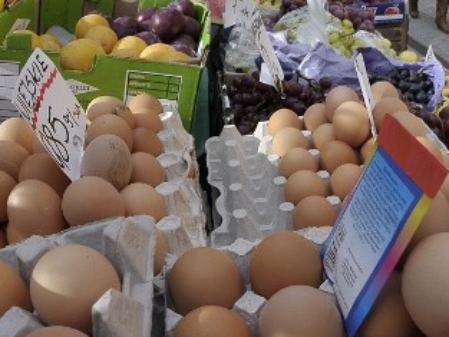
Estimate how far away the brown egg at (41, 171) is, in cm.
47.1
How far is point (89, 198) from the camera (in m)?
0.422
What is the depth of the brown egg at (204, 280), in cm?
38.3
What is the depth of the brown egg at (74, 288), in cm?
33.0
